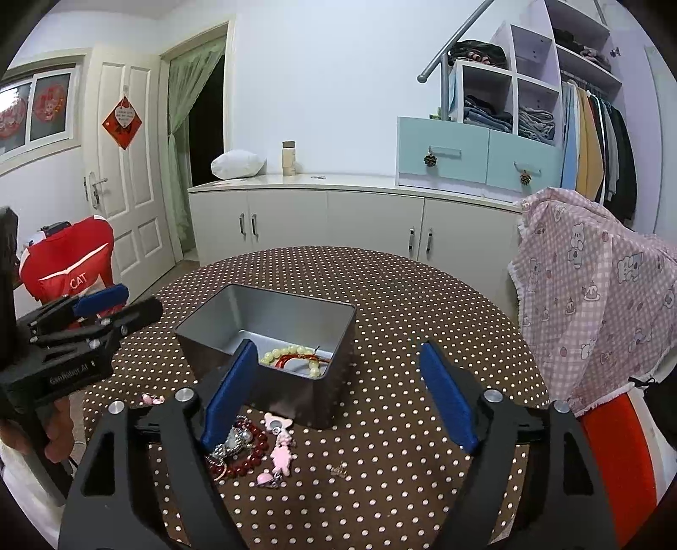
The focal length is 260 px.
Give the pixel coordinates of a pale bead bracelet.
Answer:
[288,353]

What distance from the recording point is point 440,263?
3.227 feet

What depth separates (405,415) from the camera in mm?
198

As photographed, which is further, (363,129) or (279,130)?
(279,130)

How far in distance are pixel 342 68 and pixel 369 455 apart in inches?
61.60

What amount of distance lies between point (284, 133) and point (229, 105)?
0.495m

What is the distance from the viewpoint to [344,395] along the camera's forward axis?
220 millimetres

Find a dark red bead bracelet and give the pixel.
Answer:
(241, 459)

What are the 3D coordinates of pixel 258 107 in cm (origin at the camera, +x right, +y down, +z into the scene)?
(-48.8, -103.7, 131.1)

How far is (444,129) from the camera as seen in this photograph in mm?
834

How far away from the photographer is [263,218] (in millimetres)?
1106

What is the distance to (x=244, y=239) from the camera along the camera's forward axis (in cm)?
118.1

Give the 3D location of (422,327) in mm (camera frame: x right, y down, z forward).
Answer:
(104, 63, 307)

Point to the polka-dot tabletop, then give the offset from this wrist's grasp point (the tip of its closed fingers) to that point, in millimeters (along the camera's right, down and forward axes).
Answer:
(423, 296), offset (125, -6, 241)

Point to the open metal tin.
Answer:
(334,339)

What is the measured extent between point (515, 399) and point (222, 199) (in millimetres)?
1270

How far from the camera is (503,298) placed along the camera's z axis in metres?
0.958

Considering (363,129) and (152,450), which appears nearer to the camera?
(152,450)

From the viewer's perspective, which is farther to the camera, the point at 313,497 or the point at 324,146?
the point at 324,146

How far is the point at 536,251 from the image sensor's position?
769 millimetres

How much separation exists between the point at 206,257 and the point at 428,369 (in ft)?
4.711
